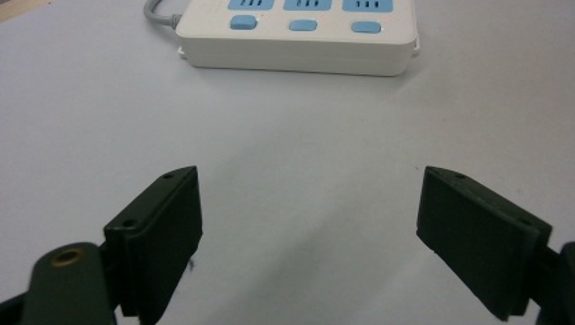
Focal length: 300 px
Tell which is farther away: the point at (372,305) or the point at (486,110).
point at (486,110)
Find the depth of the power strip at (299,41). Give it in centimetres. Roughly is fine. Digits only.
20
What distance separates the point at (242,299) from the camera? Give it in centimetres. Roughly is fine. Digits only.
14
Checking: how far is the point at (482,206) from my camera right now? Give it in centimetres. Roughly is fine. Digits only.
7
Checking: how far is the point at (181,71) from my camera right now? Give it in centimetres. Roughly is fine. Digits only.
23
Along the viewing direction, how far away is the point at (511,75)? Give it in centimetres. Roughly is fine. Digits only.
21
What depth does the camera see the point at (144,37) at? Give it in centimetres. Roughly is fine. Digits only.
26
